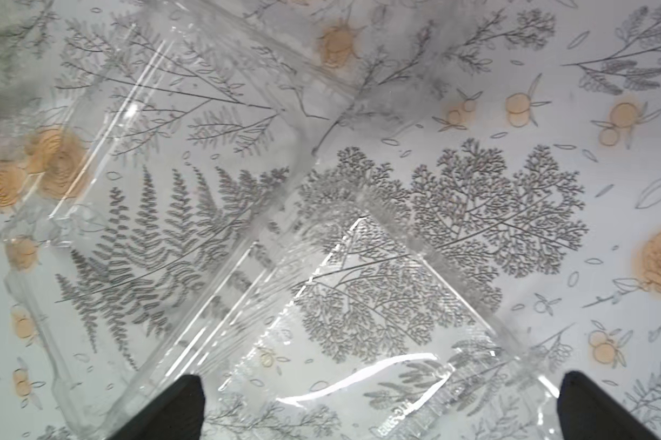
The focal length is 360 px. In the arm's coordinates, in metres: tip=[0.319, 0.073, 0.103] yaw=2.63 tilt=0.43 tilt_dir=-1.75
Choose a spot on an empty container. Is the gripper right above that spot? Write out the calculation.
Empty container: at (359, 308)
Spot straight below the gripper: (404, 280)
Error right in the picture ≈ -0.023 m
Error up in the picture ≈ -0.015 m
Picture right, in the arm's axes = (cos(yaw), sin(yaw)) = (cos(2.63), sin(2.63)) = (-0.872, 0.490)
Picture up, in the arm's axes = (-sin(yaw), cos(yaw)) = (-0.490, -0.872)
Move = error right × picture right + error up × picture up = -0.023 × (-0.872, 0.490) + (-0.015) × (-0.490, -0.872) = (0.027, 0.002) m
Goal = tip + move = (0.319, 0.073) + (0.027, 0.002) = (0.346, 0.075) m
Length of the move = √(0.027² + 0.002²) = 0.027 m
Lined up (within 0.02 m)? 0.027 ≥ 0.02, so no
